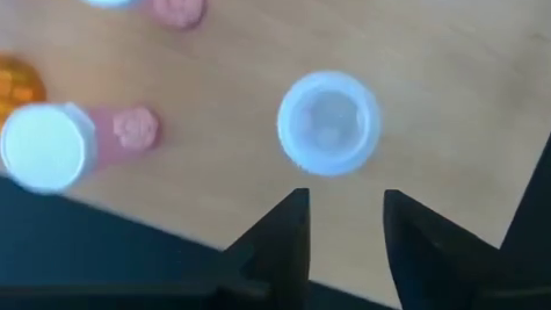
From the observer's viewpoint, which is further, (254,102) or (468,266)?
(254,102)

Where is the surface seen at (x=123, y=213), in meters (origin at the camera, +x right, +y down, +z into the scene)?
(-0.073, 0.028, 0.192)

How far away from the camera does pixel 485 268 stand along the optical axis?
59 millimetres

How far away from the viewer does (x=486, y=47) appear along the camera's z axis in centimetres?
15.6

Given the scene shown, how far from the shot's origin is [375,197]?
17.5 centimetres

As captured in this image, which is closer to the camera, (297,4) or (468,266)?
(468,266)

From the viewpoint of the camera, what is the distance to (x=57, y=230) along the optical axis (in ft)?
0.687

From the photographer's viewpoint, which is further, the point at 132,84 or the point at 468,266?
the point at 132,84

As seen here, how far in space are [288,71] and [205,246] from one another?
0.097 metres

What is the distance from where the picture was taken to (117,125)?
15.3cm

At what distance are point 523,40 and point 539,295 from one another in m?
0.153

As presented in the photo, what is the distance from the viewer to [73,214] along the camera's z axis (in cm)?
20.6

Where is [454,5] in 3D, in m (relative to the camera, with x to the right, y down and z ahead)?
(0.078, -0.066, 0.154)

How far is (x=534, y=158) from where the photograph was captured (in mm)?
162

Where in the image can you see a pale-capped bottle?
[328,137]

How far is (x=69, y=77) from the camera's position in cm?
18.2

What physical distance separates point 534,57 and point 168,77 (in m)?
0.165

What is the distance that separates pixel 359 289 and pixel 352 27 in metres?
0.125
